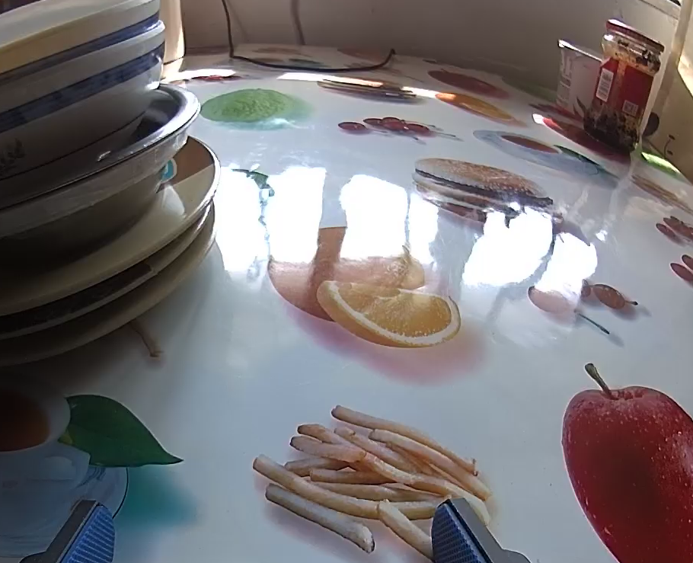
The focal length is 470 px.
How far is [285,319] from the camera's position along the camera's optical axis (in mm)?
167

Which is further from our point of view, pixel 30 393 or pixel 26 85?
pixel 30 393

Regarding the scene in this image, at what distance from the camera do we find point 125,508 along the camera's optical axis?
10.4cm

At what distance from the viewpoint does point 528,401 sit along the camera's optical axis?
15.1 centimetres

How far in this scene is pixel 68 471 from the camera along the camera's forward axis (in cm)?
11.0

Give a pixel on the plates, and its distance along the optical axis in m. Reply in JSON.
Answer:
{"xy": [73, 289], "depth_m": 0.123}

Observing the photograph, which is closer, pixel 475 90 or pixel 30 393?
pixel 30 393

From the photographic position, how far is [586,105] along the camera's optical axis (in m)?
0.47

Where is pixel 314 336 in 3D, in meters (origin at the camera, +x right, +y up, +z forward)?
(-0.011, -0.019, 0.162)

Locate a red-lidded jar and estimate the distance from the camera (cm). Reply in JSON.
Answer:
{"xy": [621, 83], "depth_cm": 38.5}

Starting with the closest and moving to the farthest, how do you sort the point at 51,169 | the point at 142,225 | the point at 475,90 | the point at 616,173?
the point at 51,169 → the point at 142,225 → the point at 616,173 → the point at 475,90

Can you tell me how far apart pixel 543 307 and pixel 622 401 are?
0.05 metres

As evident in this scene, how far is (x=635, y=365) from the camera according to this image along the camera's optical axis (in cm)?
17.4

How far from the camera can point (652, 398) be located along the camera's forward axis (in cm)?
16.1

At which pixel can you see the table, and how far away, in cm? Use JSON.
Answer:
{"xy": [423, 258], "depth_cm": 20.7}

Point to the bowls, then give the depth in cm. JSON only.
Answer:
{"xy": [27, 91], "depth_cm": 10.3}

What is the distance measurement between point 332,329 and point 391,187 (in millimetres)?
120

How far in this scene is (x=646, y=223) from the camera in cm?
29.2

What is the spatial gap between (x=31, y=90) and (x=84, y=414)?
0.10 m

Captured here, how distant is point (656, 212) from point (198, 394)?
36.0 centimetres

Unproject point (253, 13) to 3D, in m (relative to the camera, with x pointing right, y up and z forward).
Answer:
(-0.116, 0.403, 0.601)
